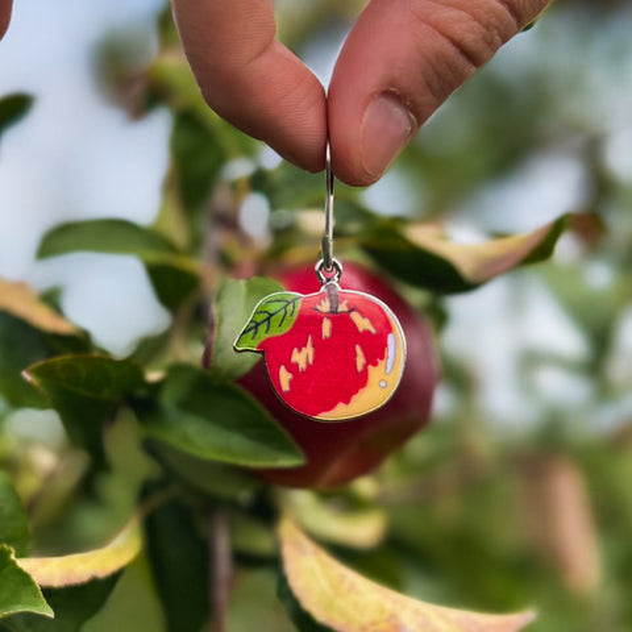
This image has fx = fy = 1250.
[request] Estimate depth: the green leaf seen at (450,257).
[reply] Close to 41.1 cm.
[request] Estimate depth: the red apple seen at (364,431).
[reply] Close to 41.5 cm.
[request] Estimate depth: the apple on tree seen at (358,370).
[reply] Close to 35.4 cm.
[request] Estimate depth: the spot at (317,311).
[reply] Close to 35.6 cm.
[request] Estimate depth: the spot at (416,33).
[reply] Close to 34.3 cm.
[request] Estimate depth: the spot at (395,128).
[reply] Close to 35.2 cm.
